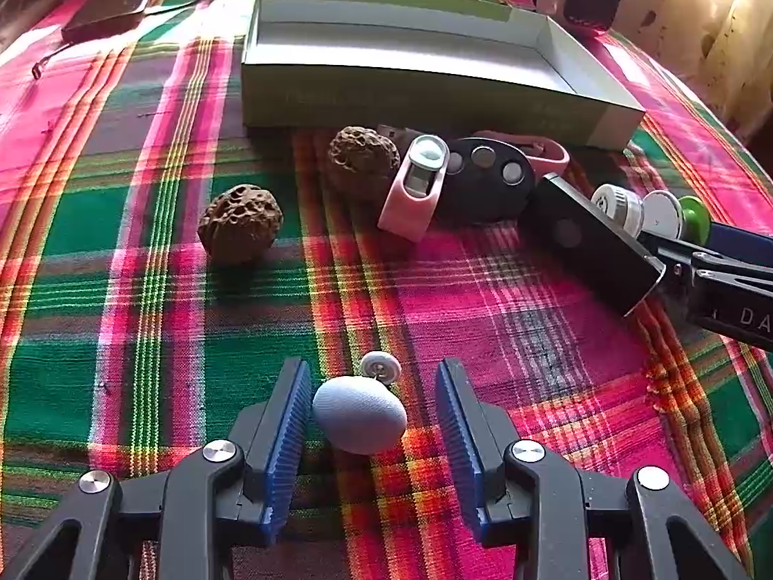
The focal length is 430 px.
Would the dark phone have to shift right in the image to move horizontally toward the walnut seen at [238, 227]?
Answer: Yes
To approach the dark phone from the side facing the walnut, do I come in from the left or right, in the camera view?
Answer: Right
Under the rule 'ignore the walnut unless it is the farther of it and the dark phone from the lens', is the walnut ignored?
Answer: Yes
Consider two claims. First: the walnut is farther from the lens than the dark phone. Second: the dark phone is farther from the lens than the walnut. Which one is wrong, the second claim or the first claim?
Answer: The first claim
